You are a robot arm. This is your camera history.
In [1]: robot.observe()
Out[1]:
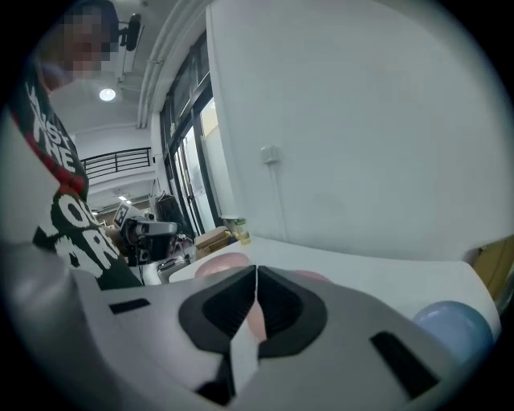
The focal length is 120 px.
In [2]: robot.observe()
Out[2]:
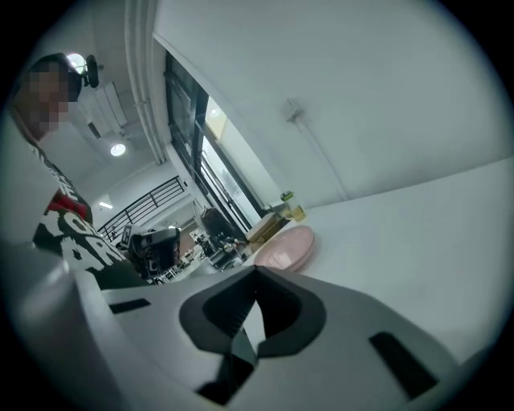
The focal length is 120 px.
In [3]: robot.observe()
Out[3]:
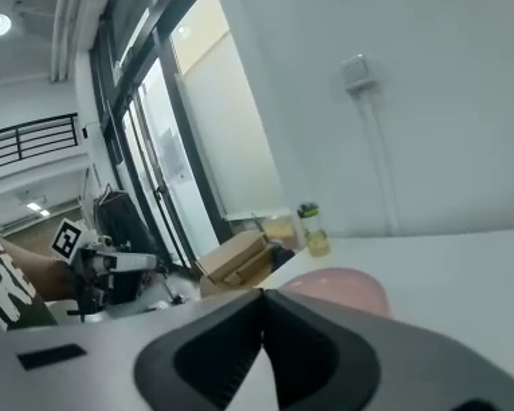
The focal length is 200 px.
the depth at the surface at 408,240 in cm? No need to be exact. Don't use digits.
forty-nine centimetres

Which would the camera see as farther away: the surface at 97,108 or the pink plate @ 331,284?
the surface at 97,108

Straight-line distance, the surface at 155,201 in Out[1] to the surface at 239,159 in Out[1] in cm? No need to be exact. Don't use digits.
three hundred six centimetres

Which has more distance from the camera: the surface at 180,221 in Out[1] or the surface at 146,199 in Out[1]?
the surface at 146,199 in Out[1]

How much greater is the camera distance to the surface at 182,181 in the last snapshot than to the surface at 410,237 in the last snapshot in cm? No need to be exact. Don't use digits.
one hundred thirty-two centimetres

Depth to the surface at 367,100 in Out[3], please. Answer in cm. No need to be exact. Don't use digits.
forty-nine centimetres

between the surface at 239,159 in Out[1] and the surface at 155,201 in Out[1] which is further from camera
the surface at 155,201 in Out[1]

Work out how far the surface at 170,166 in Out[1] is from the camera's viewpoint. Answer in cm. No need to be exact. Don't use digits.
two hundred seventy-five centimetres

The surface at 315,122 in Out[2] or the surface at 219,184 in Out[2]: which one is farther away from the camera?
the surface at 219,184 in Out[2]

